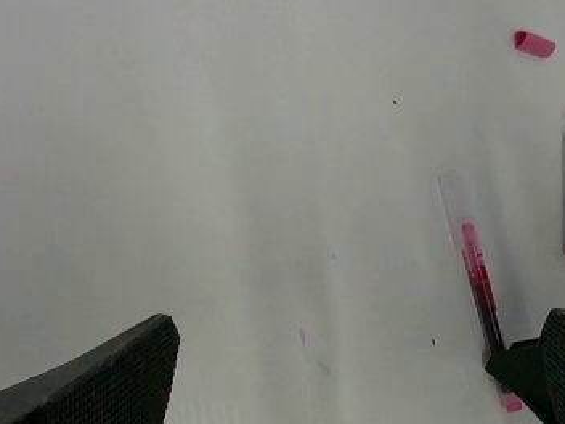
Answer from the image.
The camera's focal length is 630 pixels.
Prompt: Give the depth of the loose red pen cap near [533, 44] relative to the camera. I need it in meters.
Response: Around 0.423 m.

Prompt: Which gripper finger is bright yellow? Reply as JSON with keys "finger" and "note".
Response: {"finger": null, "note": "Neither visible gripper finger is yellow; both are black."}

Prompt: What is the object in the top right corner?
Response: It is a small pinkish-red cap, like one from a pen.

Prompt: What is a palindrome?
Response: A palindrome is a word or phrase that reads the same forwards and backwards, such as "level".

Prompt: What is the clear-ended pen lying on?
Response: A pale, whitish surface.

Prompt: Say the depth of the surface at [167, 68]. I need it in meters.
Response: Around 0.302 m.

